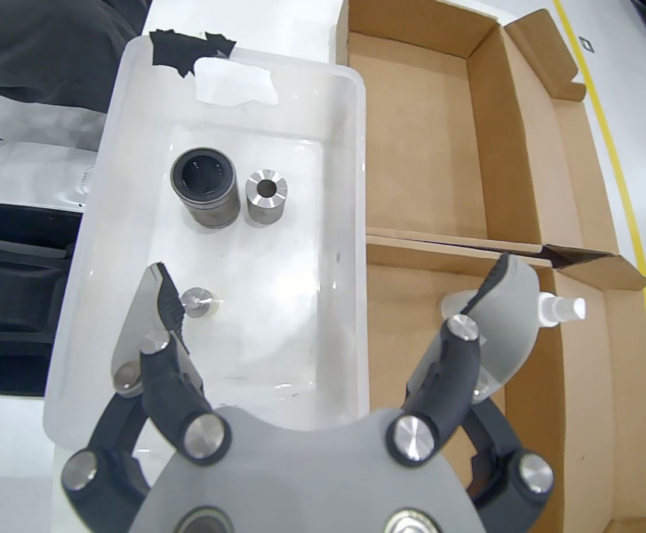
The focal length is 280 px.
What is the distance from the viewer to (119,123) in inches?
7.46

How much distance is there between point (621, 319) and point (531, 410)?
240mm

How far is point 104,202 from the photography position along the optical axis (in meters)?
0.183

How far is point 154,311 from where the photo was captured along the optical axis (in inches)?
3.73

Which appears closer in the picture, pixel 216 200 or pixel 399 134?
pixel 216 200

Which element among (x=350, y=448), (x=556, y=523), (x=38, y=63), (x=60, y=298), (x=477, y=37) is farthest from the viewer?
(x=60, y=298)

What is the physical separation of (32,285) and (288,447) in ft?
2.292

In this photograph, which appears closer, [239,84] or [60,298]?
[239,84]

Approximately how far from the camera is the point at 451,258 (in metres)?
0.271

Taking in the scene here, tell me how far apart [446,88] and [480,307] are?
1.333 feet

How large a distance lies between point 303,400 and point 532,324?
0.790ft

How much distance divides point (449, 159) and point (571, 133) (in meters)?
0.284

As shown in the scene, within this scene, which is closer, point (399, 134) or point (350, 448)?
point (350, 448)

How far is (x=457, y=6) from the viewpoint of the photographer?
1.032ft

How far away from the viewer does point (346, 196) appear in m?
0.247

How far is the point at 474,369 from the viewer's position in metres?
0.078

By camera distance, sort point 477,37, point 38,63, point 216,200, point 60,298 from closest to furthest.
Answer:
point 216,200 → point 477,37 → point 38,63 → point 60,298

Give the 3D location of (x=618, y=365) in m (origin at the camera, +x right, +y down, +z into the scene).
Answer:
(0.416, 0.141, 0.366)

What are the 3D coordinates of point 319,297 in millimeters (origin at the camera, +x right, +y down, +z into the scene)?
(-6, 32, 297)

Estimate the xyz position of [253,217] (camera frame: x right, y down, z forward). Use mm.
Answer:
(-73, -51, 287)

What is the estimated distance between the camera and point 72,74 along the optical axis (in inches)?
16.76

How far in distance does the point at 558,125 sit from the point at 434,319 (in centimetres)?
42.7

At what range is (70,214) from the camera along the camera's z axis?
18.25 inches
